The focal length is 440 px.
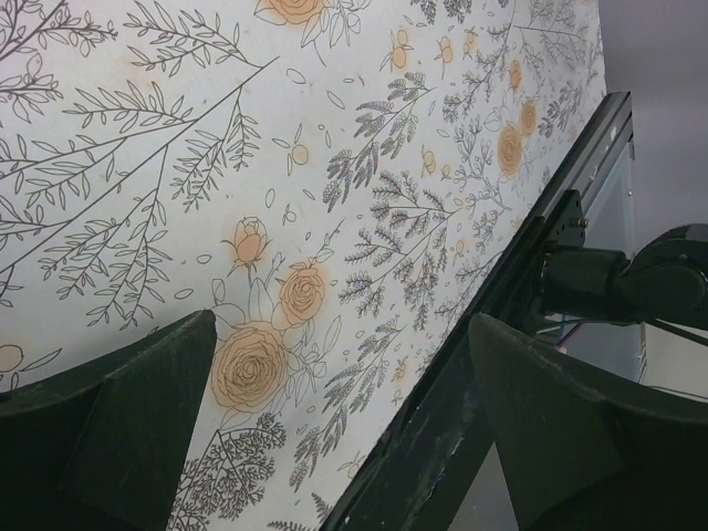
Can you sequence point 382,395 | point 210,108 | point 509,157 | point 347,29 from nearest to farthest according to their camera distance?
point 210,108 → point 347,29 → point 382,395 → point 509,157

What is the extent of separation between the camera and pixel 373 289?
243 mm

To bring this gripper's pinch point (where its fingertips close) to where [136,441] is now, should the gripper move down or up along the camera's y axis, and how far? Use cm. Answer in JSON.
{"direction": "down", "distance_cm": 2.0}

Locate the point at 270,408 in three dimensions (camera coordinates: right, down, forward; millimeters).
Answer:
(-35, 65, 202)

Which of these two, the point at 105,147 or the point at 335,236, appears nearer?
the point at 105,147

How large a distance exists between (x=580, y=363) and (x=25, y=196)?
15.8 centimetres

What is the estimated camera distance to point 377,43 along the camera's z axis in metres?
0.22

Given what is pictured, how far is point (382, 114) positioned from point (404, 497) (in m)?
0.25

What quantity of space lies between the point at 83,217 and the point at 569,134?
16.70 inches

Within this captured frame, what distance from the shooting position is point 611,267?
350mm

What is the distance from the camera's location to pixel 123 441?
89mm

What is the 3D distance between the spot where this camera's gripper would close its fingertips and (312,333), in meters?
0.07

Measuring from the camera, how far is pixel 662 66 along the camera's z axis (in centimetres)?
47.8

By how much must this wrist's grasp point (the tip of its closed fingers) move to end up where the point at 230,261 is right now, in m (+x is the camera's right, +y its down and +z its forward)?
(-0.046, -0.021, 0.029)

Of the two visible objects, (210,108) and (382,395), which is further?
(382,395)

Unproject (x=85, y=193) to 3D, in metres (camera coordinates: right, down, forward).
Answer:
(-0.084, -0.025, 0.139)

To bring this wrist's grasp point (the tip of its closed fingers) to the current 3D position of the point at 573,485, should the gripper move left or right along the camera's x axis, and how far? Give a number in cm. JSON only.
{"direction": "right", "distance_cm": 4.5}

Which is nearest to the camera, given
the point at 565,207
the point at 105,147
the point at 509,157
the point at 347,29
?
the point at 105,147

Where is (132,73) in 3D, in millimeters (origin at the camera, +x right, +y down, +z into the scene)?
(-72, -66, 144)

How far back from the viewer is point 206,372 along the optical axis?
141 millimetres

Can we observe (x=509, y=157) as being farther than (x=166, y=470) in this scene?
Yes

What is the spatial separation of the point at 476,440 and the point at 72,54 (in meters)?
0.36

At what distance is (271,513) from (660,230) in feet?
2.11

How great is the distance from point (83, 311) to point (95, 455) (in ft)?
0.26

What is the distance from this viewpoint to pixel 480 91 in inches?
11.65

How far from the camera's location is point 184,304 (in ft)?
0.55

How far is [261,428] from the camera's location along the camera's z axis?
20.0 cm
